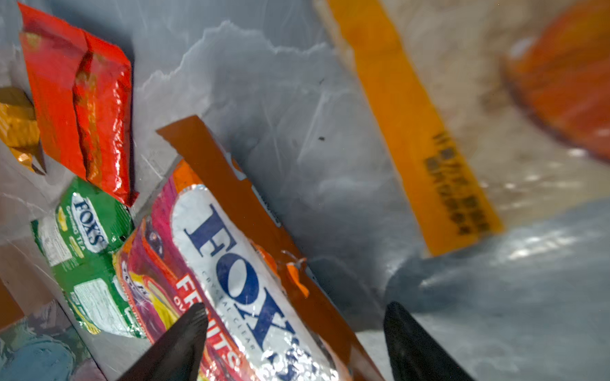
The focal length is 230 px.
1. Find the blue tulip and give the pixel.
No blue tulip visible
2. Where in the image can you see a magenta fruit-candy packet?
(244, 268)
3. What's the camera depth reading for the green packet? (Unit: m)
Roughly 0.17 meters
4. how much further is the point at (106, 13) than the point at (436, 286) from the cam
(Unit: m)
Roughly 0.03 meters
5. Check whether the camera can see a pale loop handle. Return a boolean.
False
